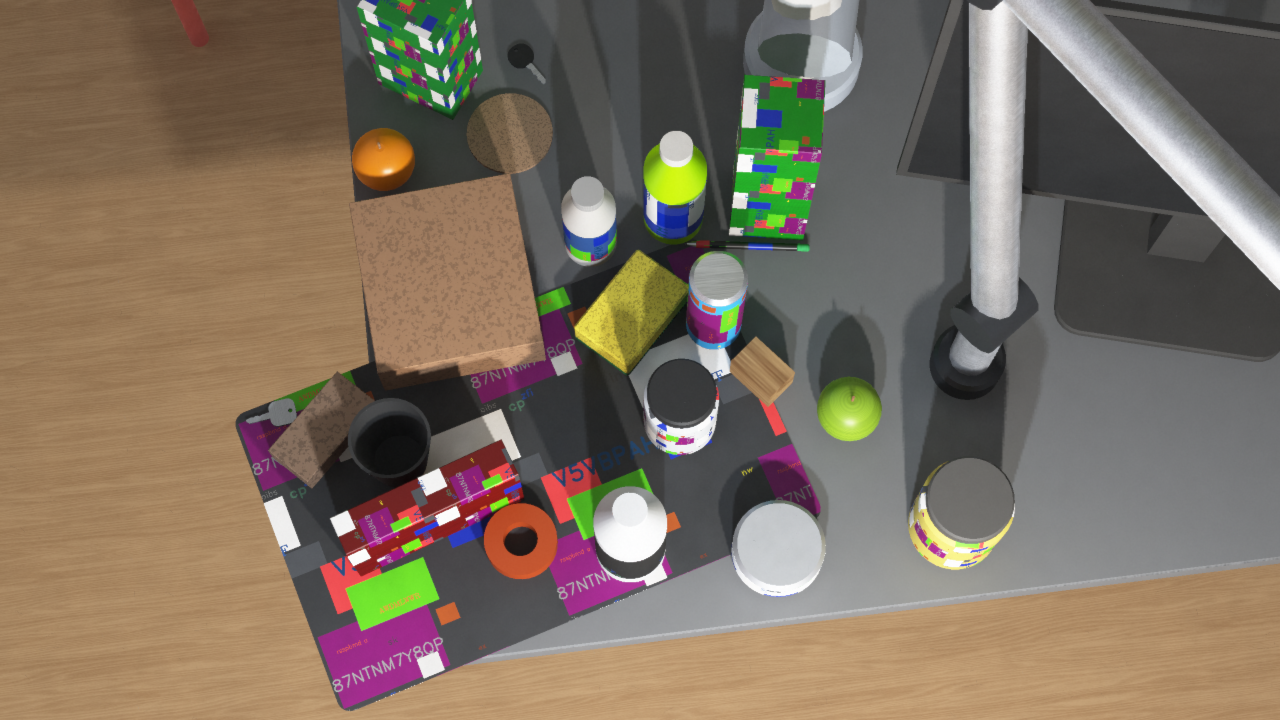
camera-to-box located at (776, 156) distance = 1.73 m
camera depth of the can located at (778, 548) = 1.79 m
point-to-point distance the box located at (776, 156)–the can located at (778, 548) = 0.36 m
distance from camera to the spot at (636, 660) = 2.63 m
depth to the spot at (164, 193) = 2.83 m
